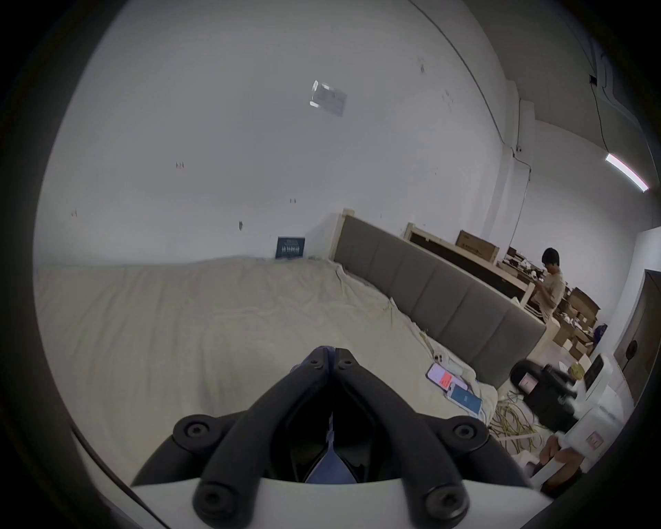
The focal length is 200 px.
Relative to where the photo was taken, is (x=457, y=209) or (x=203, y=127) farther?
(x=457, y=209)

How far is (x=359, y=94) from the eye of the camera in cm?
88.3

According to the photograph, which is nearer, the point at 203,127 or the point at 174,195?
the point at 203,127

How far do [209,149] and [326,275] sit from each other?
850 millimetres

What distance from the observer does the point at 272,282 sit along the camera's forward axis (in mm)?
829

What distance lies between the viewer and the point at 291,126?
81.9 cm

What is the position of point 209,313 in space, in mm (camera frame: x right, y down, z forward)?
(-400, 159, 551)

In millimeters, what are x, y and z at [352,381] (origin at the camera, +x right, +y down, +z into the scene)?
(9, 50, 74)

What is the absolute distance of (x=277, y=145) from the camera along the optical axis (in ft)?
2.752

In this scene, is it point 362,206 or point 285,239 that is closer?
point 285,239

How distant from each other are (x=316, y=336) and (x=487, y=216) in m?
4.511

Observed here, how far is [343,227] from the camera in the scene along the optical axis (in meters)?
1.168

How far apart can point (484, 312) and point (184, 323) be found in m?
0.968

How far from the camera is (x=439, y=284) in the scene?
66.6 centimetres

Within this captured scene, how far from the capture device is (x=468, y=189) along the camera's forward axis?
2.147 m

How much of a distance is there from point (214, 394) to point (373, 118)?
152.3 cm

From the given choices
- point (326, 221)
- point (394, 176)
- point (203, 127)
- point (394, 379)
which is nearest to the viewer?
point (394, 379)

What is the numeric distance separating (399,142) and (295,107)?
824 millimetres

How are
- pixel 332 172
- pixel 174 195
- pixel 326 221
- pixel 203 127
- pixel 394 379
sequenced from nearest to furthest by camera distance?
pixel 394 379 → pixel 203 127 → pixel 174 195 → pixel 332 172 → pixel 326 221

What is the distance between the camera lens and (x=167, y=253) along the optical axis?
74.9 cm

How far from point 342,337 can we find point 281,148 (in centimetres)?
91.1

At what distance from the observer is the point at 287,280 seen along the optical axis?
0.877 metres

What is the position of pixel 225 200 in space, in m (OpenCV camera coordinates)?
(-0.515, -0.314, 0.828)
